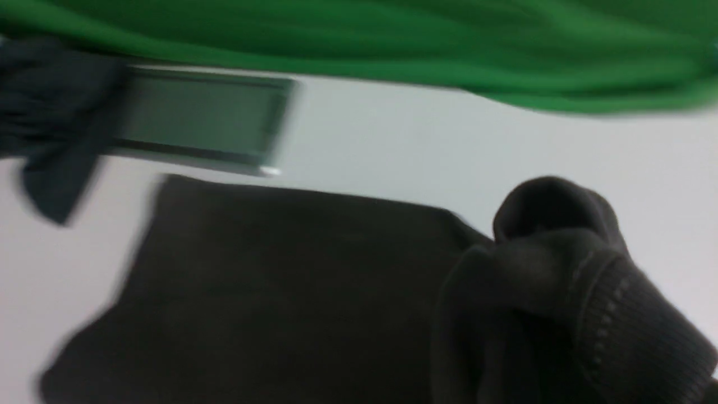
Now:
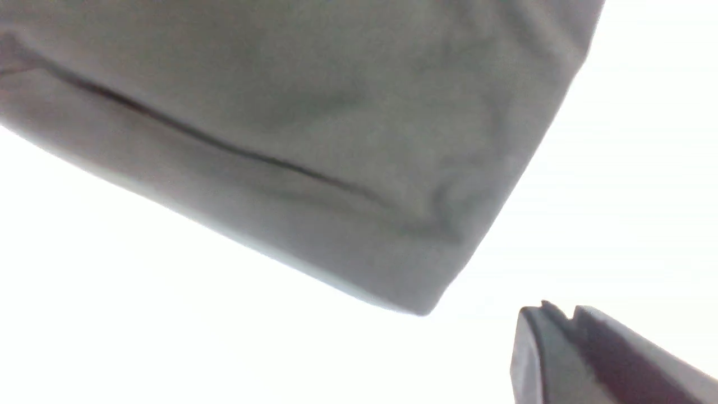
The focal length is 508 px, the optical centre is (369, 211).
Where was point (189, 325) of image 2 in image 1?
out of view
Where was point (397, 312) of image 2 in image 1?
out of view
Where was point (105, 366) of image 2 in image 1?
out of view
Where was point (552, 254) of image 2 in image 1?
out of view
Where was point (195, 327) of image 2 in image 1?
out of view
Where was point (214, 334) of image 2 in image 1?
out of view
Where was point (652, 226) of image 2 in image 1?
out of view
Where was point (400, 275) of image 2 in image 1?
out of view
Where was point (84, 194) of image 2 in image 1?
out of view
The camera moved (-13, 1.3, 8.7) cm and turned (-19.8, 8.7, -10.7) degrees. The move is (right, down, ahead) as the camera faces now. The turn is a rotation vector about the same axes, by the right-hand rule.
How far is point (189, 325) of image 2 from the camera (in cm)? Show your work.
Same point in image 1: out of view, so can't triangulate
Estimated depth ≈ 31.6 cm
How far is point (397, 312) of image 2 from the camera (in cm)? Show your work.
Same point in image 1: out of view, so can't triangulate
Estimated depth ≈ 30.9 cm
